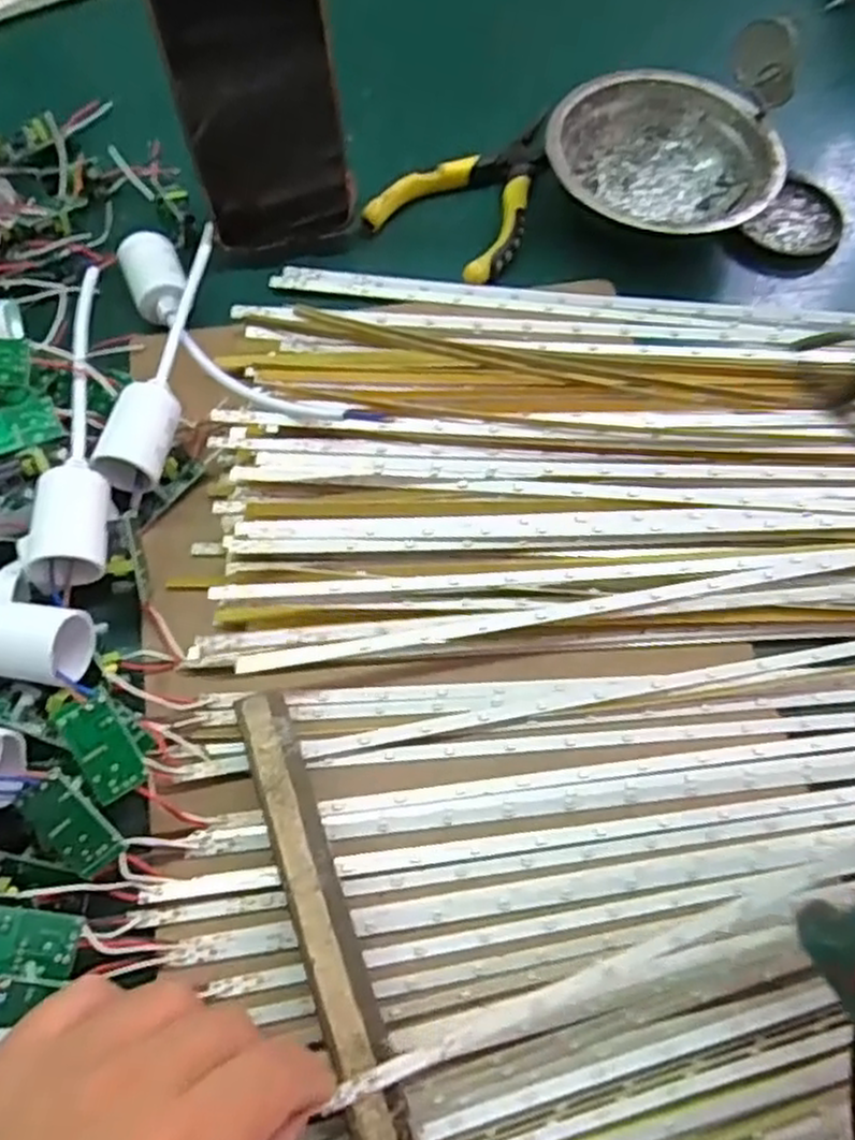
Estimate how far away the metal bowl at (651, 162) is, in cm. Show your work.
Edge pixels: (546, 128), (787, 172)
True size ≈ 14.3 cm
Size in the image = √((787 − 546)² + (172 − 128)²) = 245 px
Focal length ≈ 800 px
Depth = focal length × true size / size in the image = 800 × 14.3 / 245 = 46.7 cm
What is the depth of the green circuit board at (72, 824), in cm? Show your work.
Edge pixels: (32, 783), (104, 872)
True size ≈ 4.1 cm
Size in the image = √((104 − 32)² + (872 − 783)²) = 114 px
Depth = focal length × true size / size in the image = 800 × 4.1 / 114 = 28.8 cm
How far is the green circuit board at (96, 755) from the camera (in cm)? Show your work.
Edge pixels: (65, 702), (120, 799)
True size ≈ 4.1 cm
Size in the image = √((120 − 65)² + (799 − 702)²) = 112 px
Depth = focal length × true size / size in the image = 800 × 4.1 / 112 = 29.3 cm
